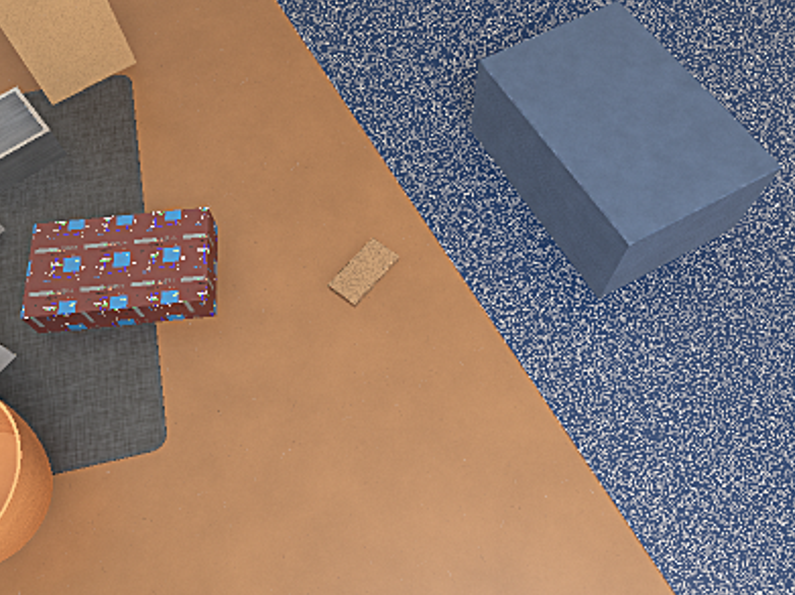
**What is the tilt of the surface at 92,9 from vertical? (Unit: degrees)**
approximately 0°

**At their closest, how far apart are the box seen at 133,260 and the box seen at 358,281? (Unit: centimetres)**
approximately 11.8 cm

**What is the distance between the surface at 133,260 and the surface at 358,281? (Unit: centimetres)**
approximately 23.2 cm

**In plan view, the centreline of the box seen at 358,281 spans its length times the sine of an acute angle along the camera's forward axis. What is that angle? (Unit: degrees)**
approximately 51°

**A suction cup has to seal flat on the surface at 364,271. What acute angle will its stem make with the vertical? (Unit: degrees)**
approximately 1°

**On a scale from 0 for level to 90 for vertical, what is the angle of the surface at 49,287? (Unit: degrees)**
approximately 0°

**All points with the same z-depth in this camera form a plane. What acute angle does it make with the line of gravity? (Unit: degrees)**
approximately 63°

